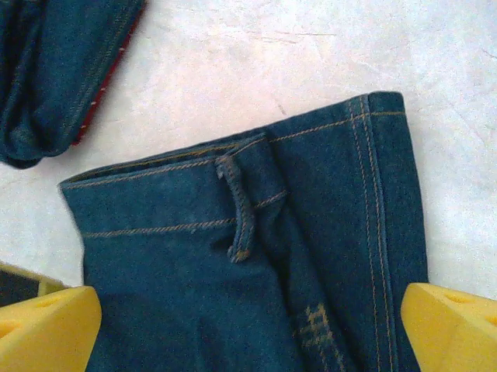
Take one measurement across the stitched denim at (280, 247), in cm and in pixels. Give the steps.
Physical size ~ 22.7 cm
Edge pixels: (84, 277), (422, 227)
Size in the image = sqrt((422 - 84)**2 + (277 - 227)**2) = 342 px
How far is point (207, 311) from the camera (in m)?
0.191
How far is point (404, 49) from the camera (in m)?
0.186
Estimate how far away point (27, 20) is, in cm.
29.9
